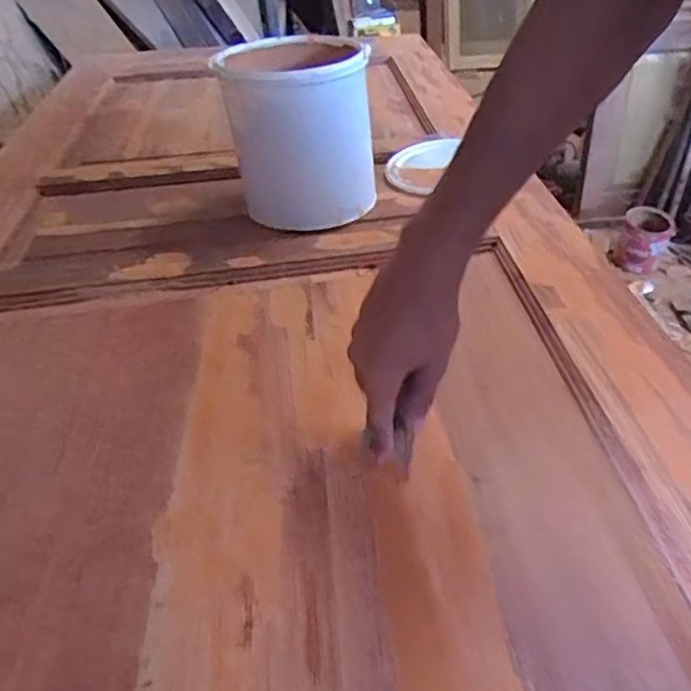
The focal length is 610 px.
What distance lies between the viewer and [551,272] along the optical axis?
0.66 m

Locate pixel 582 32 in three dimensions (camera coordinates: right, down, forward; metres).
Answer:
(0.144, -0.188, 0.360)

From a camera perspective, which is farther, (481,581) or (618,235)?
(618,235)

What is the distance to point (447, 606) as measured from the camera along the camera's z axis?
37.9 cm

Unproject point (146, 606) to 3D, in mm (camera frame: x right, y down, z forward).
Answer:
(-127, 172, 413)

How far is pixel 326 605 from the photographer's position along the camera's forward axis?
1.286 feet

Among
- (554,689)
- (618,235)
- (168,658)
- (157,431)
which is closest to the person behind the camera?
(554,689)

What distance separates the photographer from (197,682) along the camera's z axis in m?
0.37

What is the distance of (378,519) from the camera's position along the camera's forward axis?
0.44 m

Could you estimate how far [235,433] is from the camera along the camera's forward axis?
52.6 cm

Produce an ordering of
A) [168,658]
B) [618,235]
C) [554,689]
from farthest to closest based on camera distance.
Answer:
[618,235]
[168,658]
[554,689]

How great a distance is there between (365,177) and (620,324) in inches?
16.00

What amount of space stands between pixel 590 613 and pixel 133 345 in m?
0.49

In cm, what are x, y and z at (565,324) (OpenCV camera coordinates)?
(22.2, -2.0, 58.7)

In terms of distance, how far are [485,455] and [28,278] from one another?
1.922 ft

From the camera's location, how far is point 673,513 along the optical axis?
1.325ft

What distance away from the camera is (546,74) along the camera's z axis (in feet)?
1.22

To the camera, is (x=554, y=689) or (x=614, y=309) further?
(x=614, y=309)

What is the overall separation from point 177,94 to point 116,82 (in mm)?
176

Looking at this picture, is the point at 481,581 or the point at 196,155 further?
the point at 196,155

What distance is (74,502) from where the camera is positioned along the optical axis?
0.49 metres

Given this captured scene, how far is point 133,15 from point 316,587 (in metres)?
1.93

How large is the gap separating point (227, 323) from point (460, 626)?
39.7cm
